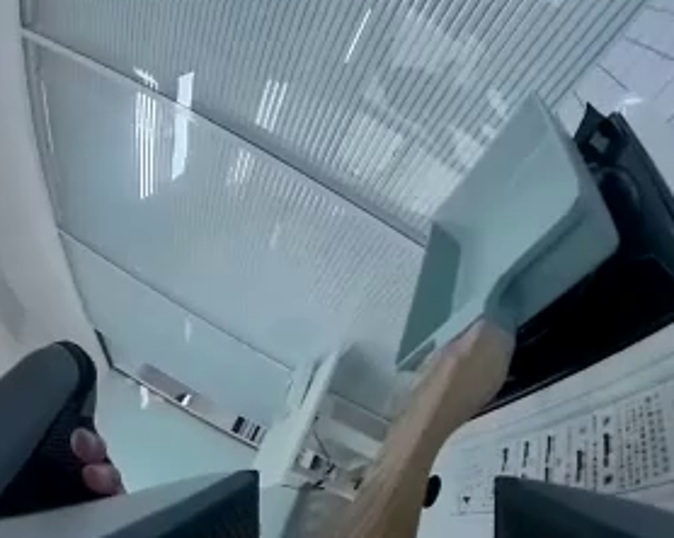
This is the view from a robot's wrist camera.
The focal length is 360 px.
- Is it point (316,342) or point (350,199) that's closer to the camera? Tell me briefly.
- Point (350,199), I think.
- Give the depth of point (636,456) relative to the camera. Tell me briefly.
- The depth is 92 mm.
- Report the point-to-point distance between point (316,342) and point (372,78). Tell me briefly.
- It's about 1131 mm.
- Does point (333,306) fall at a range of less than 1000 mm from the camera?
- No
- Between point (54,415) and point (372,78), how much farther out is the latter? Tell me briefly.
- Point (372,78) sits 663 mm further back.
